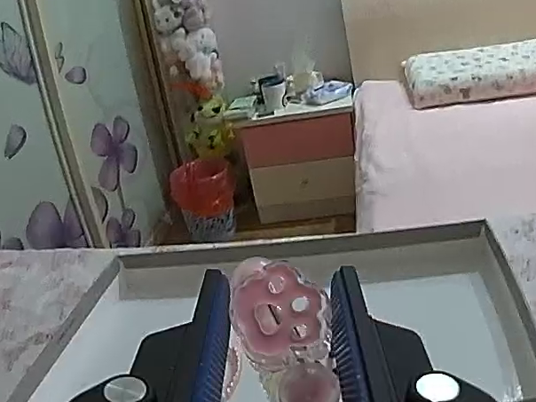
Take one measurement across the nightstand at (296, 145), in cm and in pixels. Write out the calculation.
Real span ≈ 47.3 cm
Edges: (291, 103), (305, 218)
Span in the image = √((305 − 291)² + (218 − 103)²) = 116 px
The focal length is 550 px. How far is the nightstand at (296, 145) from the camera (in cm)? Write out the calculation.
Distance = focal length × real span / span in the image = 550 × 47.3 / 116 = 224.3 cm
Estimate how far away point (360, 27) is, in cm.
224.3
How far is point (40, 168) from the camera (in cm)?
157.7
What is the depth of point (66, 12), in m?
1.776
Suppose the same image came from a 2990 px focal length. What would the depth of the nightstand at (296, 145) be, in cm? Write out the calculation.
Distance = focal length × real span / span in the image = 2990 × 47.3 / 116 = 1219.2 cm
